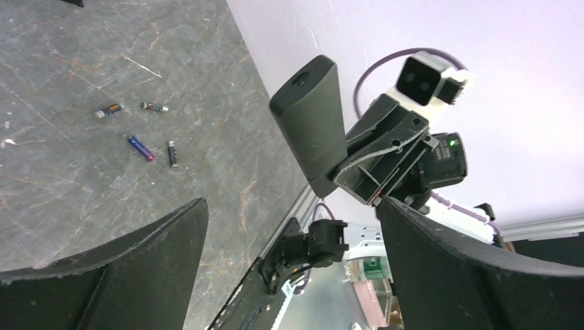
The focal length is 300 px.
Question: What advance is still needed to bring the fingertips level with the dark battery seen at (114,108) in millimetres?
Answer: 233mm

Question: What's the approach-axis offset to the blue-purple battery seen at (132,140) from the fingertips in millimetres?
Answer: 207mm

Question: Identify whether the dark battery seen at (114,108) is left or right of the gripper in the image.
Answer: left

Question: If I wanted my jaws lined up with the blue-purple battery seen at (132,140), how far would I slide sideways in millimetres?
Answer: left by 223mm

